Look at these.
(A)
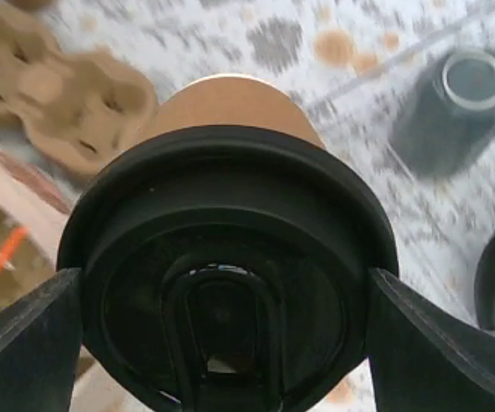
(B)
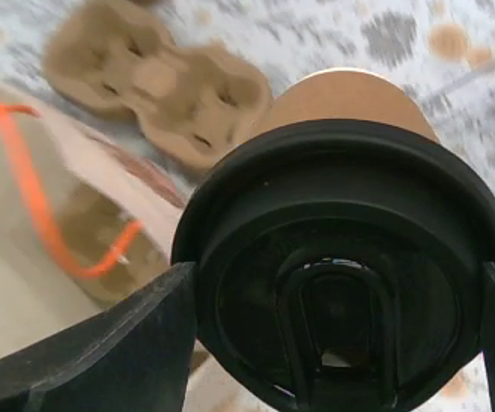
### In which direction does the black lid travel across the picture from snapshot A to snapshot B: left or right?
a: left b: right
b

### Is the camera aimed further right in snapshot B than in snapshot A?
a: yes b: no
b

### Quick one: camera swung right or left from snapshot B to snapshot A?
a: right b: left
a

